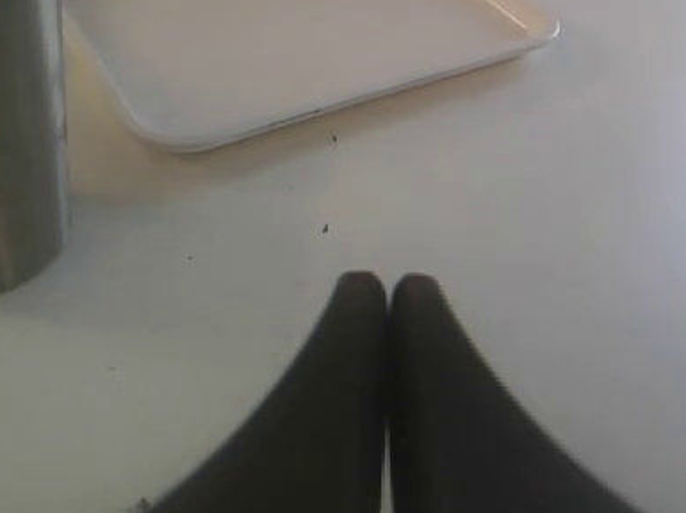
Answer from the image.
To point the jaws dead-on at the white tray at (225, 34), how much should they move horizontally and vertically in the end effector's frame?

7.8 centimetres left; 4.1 centimetres down.

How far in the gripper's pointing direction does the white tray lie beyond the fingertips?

Roughly 34.7 centimetres.

